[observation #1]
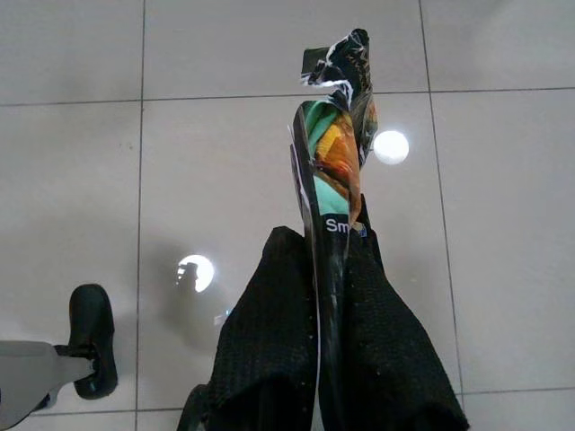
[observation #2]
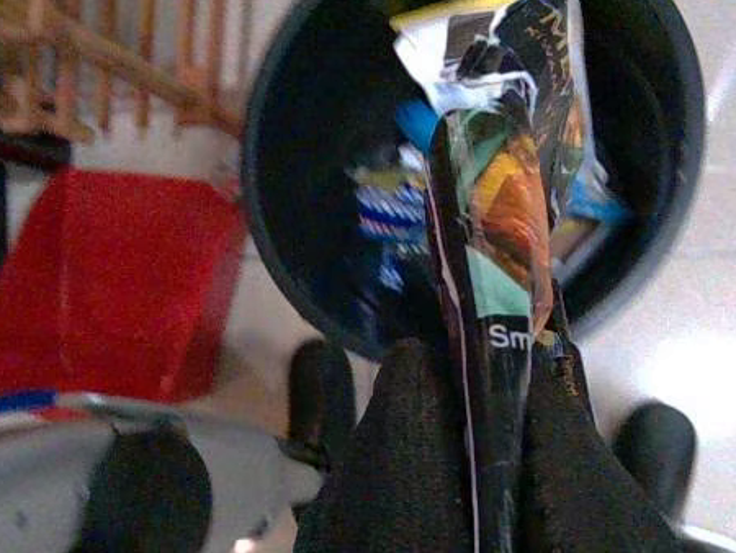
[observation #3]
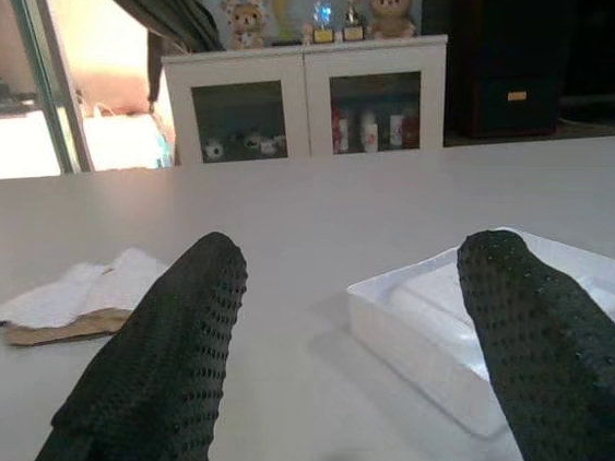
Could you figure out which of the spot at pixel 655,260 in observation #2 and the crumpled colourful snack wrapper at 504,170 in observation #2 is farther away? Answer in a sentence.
The spot at pixel 655,260 in observation #2 is the farther one.
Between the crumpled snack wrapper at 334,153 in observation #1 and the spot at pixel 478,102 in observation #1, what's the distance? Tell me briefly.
Approximately 764 mm.
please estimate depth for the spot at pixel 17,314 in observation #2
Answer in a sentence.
It's about 715 mm away.
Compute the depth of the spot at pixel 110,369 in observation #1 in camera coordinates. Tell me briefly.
620 mm.
